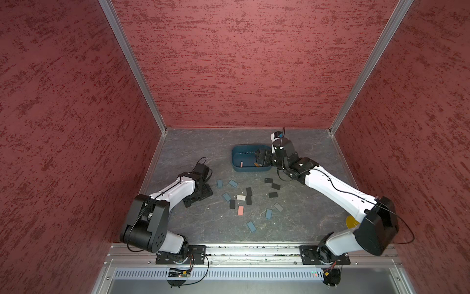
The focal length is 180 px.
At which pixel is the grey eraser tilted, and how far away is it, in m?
(276, 205), 0.891 m
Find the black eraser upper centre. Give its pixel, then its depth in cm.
(248, 189), 94.8 cm
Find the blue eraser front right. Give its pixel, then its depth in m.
(269, 212), 0.866 m
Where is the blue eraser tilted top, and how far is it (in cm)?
(232, 183), 96.9 cm
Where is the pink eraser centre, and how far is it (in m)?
(240, 208), 0.881 m
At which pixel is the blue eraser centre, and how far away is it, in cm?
(227, 197), 91.7 cm
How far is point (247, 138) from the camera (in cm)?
118.2
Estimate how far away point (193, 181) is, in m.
0.636
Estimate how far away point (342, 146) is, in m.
1.176
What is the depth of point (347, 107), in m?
1.103
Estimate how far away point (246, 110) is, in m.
1.139
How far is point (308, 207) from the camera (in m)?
0.897
